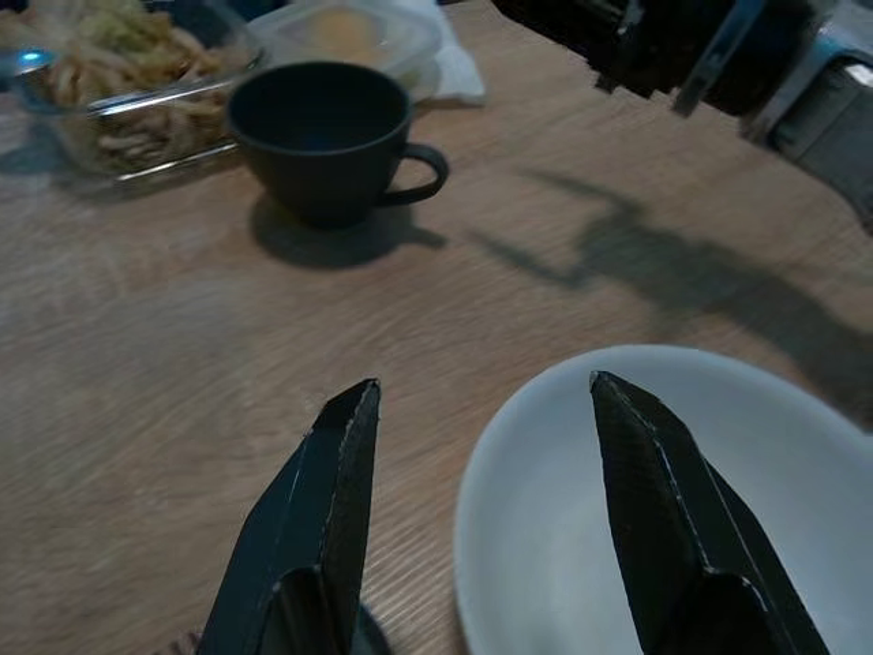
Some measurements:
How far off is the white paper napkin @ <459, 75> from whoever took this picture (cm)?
about 43.7 cm

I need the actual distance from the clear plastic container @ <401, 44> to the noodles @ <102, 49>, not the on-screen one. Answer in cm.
about 19.9 cm

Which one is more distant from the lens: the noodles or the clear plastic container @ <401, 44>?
the clear plastic container

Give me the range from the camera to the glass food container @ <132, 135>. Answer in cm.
about 33.3 cm

